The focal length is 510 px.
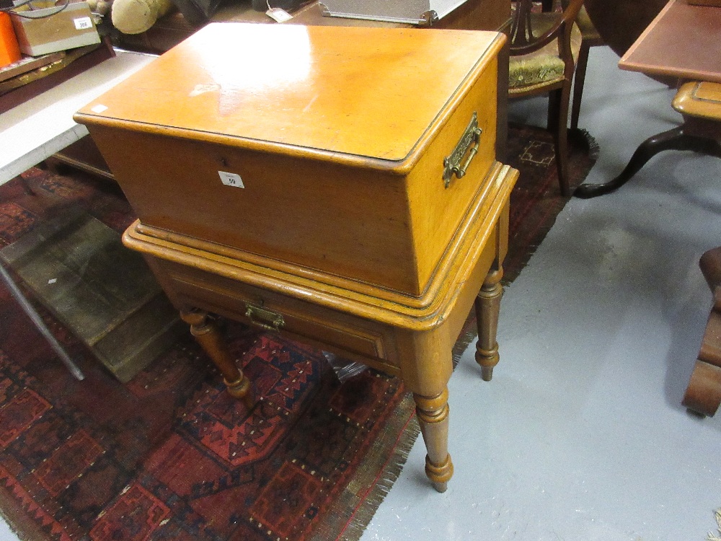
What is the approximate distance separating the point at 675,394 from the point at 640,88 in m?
1.71

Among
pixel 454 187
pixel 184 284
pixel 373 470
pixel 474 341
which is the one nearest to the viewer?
pixel 454 187

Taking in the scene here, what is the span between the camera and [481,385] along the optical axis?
4.71 feet

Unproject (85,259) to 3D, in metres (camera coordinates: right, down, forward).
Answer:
(-0.96, -0.04, 1.78)

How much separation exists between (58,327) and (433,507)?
148 cm

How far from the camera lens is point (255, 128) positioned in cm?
71

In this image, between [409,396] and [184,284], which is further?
[409,396]

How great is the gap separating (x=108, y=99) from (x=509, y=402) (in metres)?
1.17

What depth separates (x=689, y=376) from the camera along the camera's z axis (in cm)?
137

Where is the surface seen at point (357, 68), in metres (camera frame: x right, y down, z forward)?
(0.00, -0.32, 0.81)

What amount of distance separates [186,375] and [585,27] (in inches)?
77.9

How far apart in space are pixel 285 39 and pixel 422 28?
268 mm

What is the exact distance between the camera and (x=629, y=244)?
5.75 ft

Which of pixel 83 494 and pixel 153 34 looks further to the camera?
pixel 153 34

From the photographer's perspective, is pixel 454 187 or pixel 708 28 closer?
pixel 454 187

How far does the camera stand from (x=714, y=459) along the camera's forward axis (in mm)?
1210

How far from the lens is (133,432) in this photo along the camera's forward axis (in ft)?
4.89

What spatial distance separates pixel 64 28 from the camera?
1.40 metres

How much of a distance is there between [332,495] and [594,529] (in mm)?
602

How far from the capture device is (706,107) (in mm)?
942

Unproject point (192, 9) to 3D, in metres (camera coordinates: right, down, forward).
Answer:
(-0.52, -0.81, 1.57)

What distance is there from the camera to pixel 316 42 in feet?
3.02

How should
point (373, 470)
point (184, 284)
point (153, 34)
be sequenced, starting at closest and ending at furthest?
point (184, 284) → point (373, 470) → point (153, 34)
